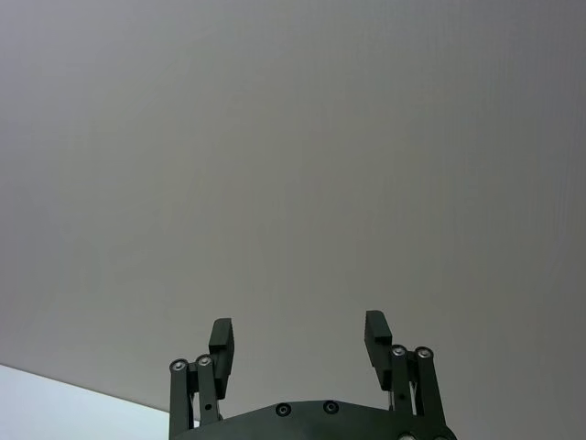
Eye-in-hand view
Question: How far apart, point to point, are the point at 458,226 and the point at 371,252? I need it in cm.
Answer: About 7.0 cm.

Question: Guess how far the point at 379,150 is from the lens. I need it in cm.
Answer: Around 27.3 cm.

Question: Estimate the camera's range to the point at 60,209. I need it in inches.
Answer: Maybe 17.8 in.

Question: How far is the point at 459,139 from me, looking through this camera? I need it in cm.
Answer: 24.8 cm, roughly.

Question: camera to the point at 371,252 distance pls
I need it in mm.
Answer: Roughly 299 mm.

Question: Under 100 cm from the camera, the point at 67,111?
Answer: yep

